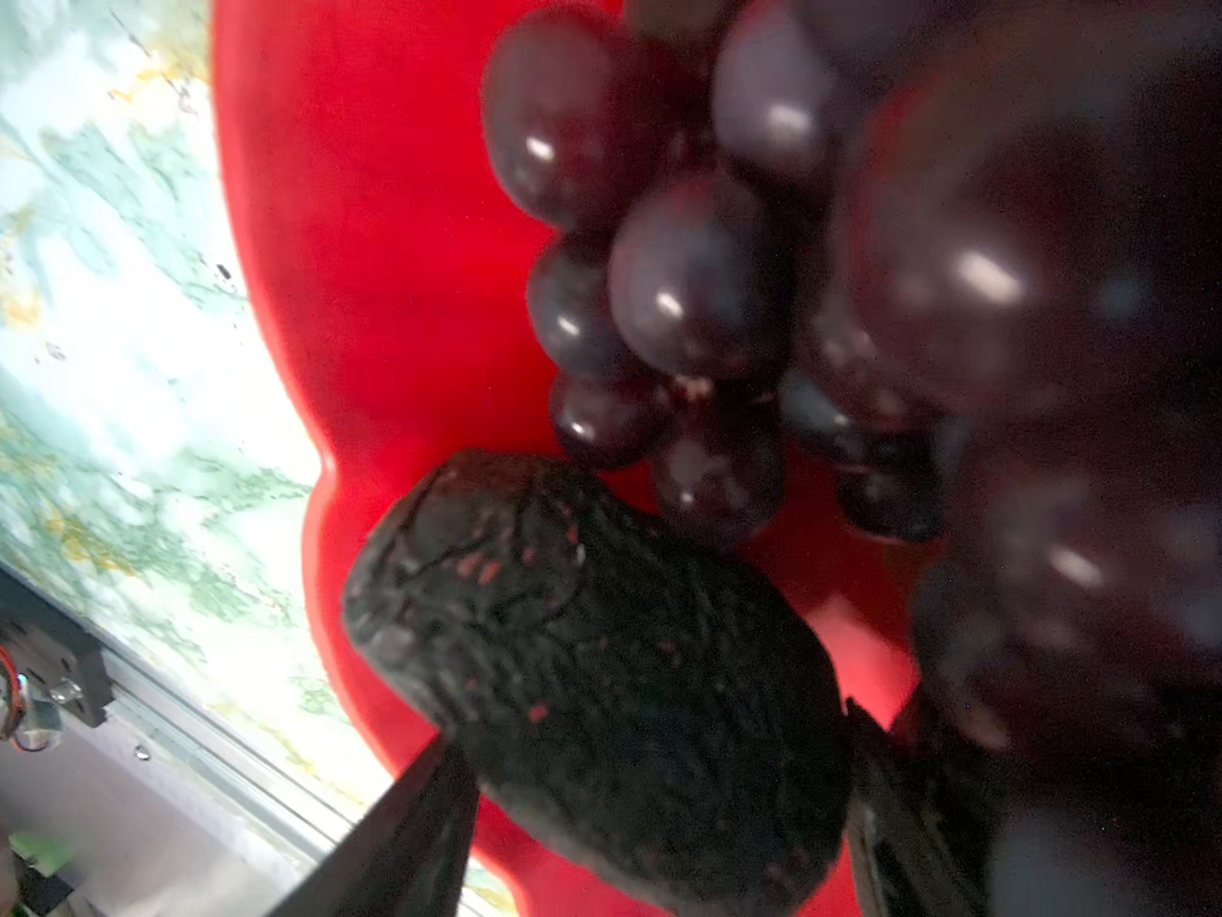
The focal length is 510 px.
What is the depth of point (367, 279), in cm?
7.1
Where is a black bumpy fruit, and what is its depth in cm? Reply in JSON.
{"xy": [596, 650], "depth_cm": 6.8}
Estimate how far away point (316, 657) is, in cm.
19.9
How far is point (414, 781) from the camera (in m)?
0.071
